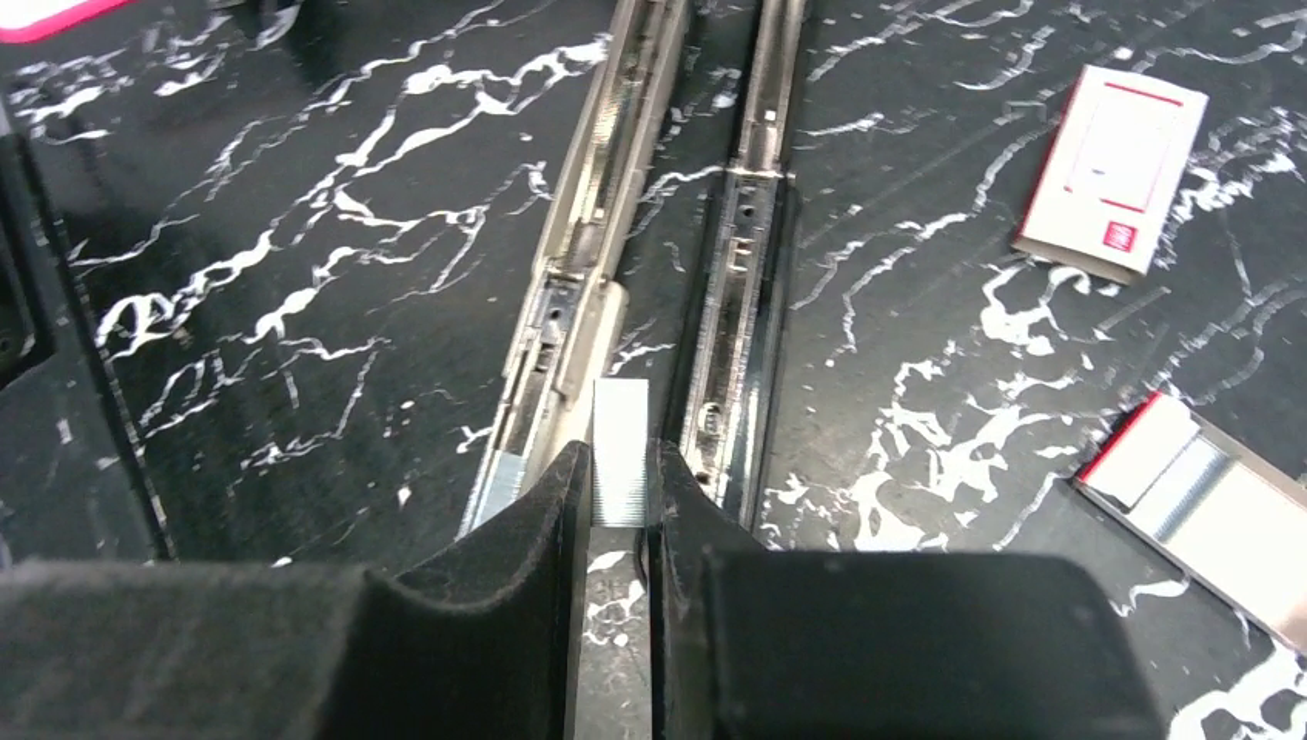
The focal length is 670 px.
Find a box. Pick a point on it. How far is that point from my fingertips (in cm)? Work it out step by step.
Where the fingertips would meet: at (619, 456), depth ≈ 14.9 cm
Box: at (1101, 207), depth ≈ 22.1 cm
Ahead = object depth − fingertip depth = 22.1 − 14.9 = 7.2 cm
Right of the fingertips ≈ 15.7 cm
Down from the fingertips ≈ -7.4 cm
Distance = √(ahead² + right² + down²) = √(7.2² + 15.7² + (-7.4)²) = 18.8 cm
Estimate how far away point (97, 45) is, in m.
0.33
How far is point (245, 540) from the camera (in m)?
0.26
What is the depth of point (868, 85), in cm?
25.5
